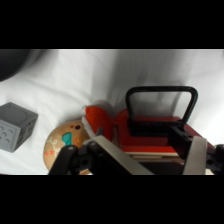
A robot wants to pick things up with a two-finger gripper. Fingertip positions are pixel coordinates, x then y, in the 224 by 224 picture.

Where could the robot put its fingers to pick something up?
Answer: [[157, 97], [174, 74]]

